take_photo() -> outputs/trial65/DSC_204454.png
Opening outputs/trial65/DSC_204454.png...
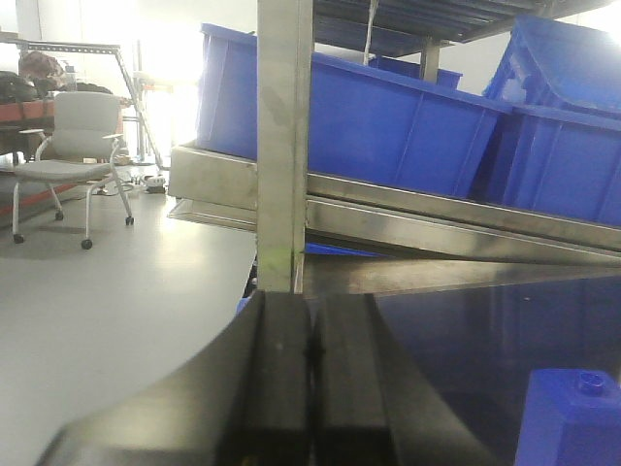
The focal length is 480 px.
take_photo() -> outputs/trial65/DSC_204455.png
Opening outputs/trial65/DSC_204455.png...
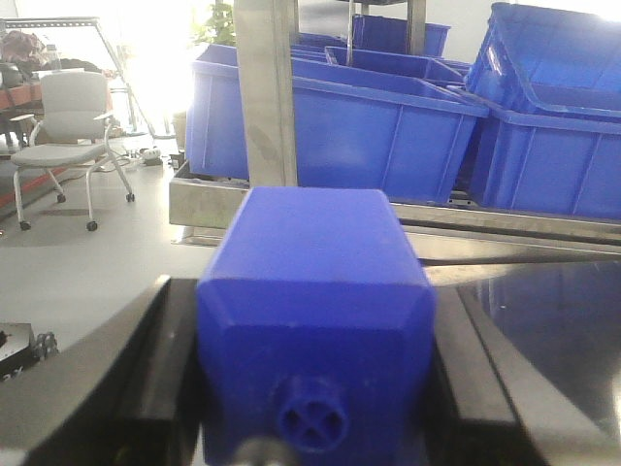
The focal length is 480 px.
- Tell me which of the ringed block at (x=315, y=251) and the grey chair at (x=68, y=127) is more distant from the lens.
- The grey chair is the farther one.
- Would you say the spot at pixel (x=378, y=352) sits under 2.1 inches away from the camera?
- Nope
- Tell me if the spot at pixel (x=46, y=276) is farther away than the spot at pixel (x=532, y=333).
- Yep
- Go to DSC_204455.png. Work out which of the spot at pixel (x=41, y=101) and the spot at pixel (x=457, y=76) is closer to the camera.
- Going with the spot at pixel (x=457, y=76).
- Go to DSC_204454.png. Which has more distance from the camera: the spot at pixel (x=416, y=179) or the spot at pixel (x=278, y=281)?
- The spot at pixel (x=416, y=179), it's more distant.
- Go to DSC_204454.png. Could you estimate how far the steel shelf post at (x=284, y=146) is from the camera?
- Its depth is about 23.5 inches.
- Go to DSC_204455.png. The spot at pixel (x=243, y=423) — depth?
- Roughly 3.4 inches from the viewpoint.
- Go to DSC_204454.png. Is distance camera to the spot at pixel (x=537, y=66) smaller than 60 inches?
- Yep
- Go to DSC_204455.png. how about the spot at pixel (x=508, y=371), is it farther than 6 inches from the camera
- Nope
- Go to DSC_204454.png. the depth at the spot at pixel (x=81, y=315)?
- The camera is 70.7 inches from the spot at pixel (x=81, y=315).
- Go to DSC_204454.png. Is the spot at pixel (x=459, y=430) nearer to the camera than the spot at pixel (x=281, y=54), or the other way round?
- Pretty sure it's the spot at pixel (x=459, y=430).
